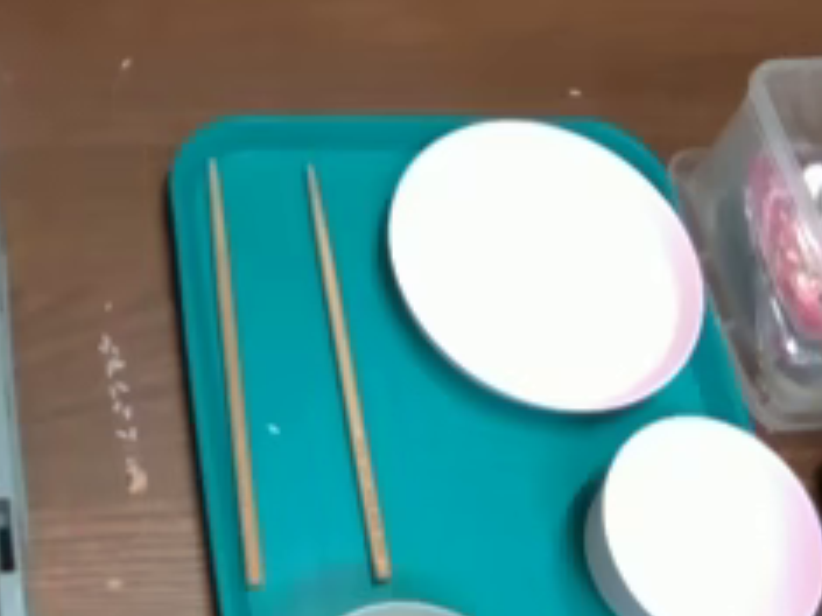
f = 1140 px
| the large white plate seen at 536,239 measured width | 0.19 m |
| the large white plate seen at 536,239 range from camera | 0.65 m |
